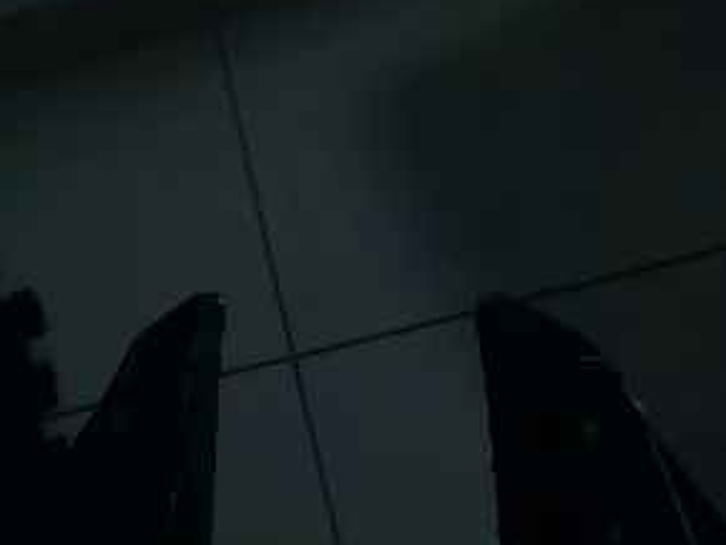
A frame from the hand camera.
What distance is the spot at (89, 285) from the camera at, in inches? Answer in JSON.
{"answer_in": 28.7}
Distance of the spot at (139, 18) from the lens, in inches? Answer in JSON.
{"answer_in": 29.5}
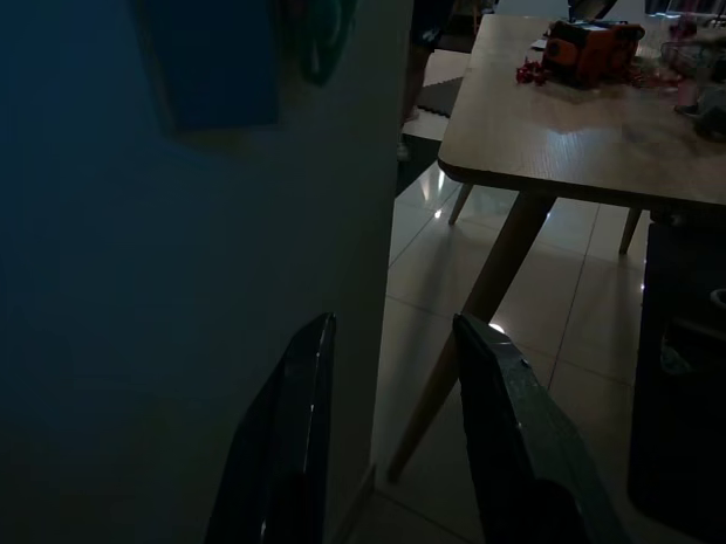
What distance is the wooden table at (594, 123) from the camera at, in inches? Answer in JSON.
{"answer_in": 25.5}
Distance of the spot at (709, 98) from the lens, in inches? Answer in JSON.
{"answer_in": 25.8}
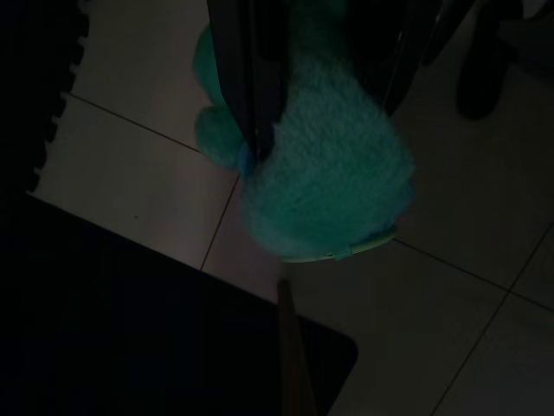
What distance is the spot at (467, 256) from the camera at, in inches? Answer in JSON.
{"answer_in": 27.5}
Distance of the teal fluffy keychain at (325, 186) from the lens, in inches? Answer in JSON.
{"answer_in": 3.0}
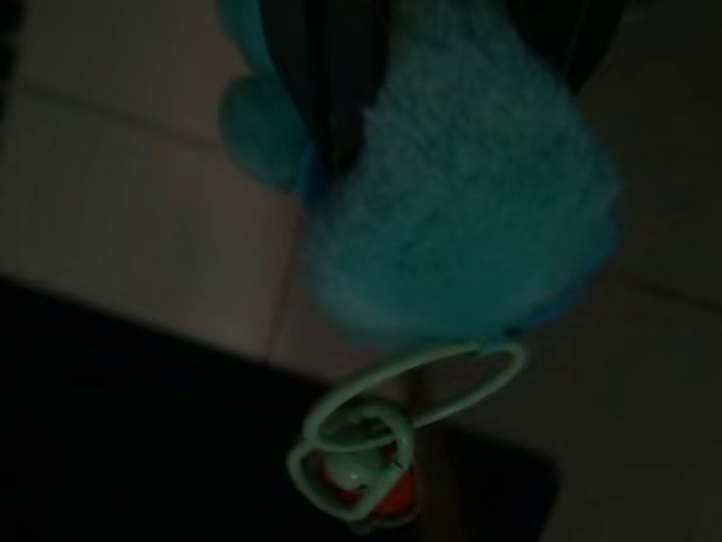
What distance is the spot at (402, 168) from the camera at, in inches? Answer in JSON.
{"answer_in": 2.9}
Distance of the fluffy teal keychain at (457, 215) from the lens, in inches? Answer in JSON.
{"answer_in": 2.9}
